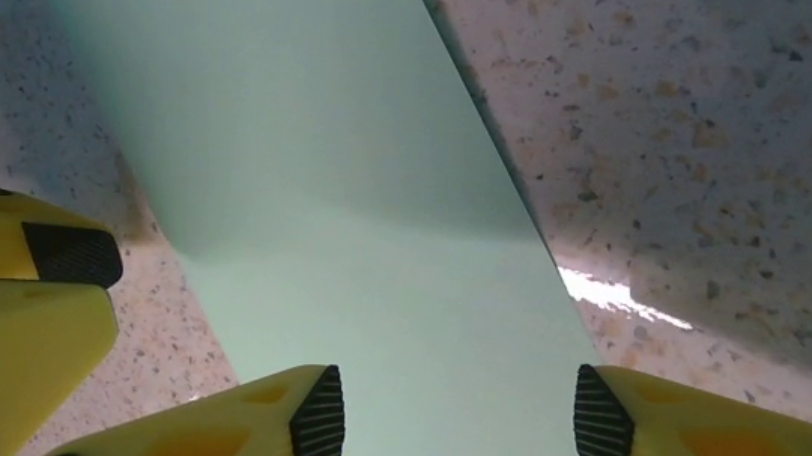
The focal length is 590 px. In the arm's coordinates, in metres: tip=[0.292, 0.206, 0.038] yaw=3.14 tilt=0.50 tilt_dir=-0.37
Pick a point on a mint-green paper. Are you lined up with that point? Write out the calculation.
Mint-green paper: at (269, 71)
Where the gripper would land: (526, 307)
Gap right in the picture ~ -0.062 m
Gap up in the picture ~ 0.046 m
Picture right, in the arm's axes = (cos(yaw), sin(yaw)) = (cos(3.14), sin(3.14)) = (-1.000, 0.002)
Picture up, in the arm's axes = (-sin(yaw), cos(yaw)) = (-0.002, -1.000)
Move = gap right * picture right + gap up * picture up = -0.062 * (-1.000, 0.002) + 0.046 * (-0.002, -1.000) = (0.062, -0.046) m
New position = tip + move = (0.292, 0.206) + (0.062, -0.046) = (0.354, 0.160) m
Distance to move = sqrt(0.062**2 + (-0.046)**2) = 0.077 m
Lined up (within 0.02 m)? 0.077 >= 0.02, so no
